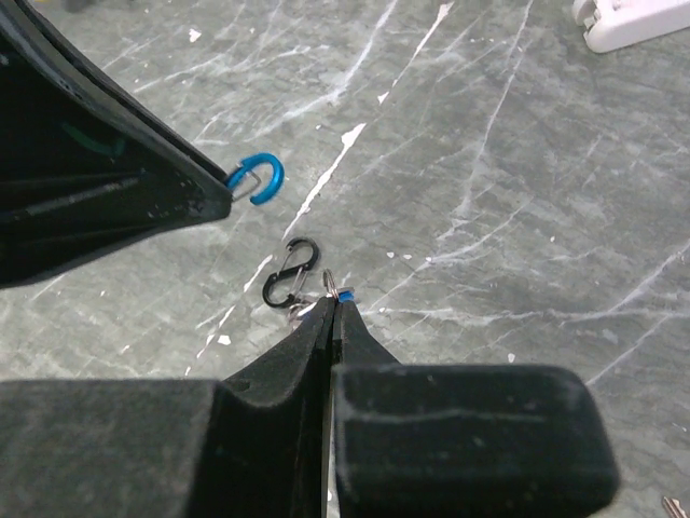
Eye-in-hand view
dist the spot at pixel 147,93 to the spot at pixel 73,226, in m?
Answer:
Around 0.270 m.
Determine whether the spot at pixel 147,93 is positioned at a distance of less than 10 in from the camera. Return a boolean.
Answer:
False
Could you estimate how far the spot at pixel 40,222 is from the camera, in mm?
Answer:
Around 119 mm.
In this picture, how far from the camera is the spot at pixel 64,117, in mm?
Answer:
Around 106 mm.
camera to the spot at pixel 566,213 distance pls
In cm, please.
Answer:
Around 25.6 cm.
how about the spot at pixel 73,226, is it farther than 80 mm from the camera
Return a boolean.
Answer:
True
